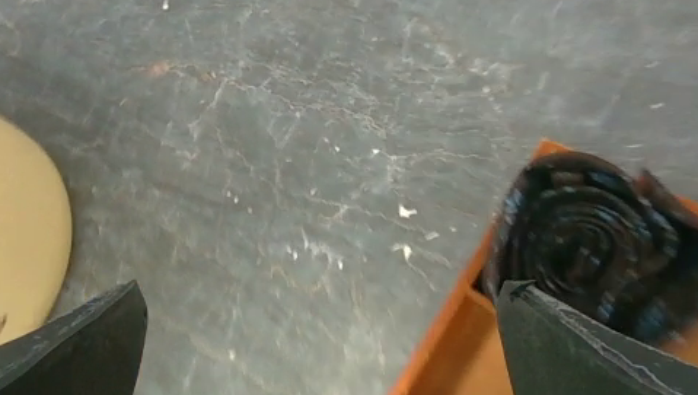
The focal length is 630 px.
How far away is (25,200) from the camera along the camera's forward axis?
408 mm

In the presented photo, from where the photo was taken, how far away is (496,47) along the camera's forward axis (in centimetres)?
40.5

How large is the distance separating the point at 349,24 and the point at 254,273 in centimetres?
18.4

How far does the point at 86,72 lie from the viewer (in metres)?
0.51

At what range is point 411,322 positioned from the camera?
367mm

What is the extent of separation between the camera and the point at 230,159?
17.27 inches

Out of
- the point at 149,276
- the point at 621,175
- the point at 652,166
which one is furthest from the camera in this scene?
the point at 149,276

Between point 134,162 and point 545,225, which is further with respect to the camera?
point 134,162

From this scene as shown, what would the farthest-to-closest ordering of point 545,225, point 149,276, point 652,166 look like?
point 149,276
point 652,166
point 545,225

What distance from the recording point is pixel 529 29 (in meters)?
0.40

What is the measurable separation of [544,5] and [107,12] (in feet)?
1.13

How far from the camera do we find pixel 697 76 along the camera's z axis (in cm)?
36.3

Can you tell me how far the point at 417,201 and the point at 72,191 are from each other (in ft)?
0.88

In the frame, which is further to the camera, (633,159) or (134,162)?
(134,162)

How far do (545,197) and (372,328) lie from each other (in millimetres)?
128

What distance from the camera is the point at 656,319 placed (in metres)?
0.28

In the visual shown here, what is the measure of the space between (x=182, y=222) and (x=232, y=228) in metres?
0.04

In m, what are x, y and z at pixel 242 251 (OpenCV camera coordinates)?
(-0.071, 0.036, 0.414)

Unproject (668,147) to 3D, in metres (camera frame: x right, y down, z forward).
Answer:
(0.176, -0.027, 0.356)

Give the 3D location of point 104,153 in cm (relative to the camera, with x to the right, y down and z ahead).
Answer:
(-18.7, -3.3, 47.5)

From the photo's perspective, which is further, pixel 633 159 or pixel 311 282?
pixel 311 282

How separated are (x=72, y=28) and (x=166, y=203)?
0.649ft

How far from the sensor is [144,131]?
1.539 feet
